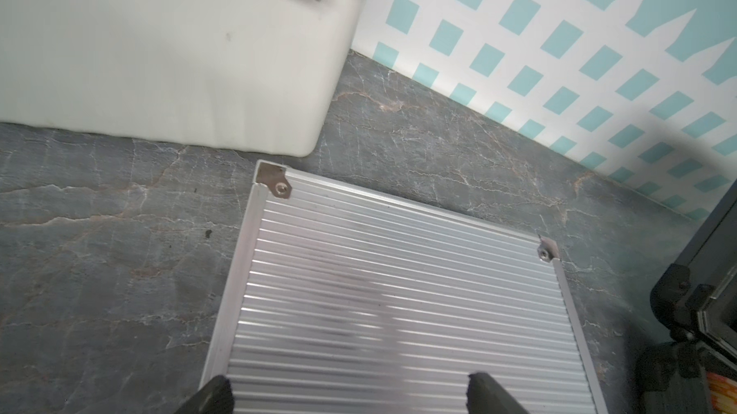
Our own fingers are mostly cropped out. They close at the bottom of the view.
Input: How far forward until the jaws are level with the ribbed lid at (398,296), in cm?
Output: Something like 5.6 cm.
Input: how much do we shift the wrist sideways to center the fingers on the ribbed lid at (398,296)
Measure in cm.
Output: Roughly 2.7 cm to the right for the ribbed lid at (398,296).
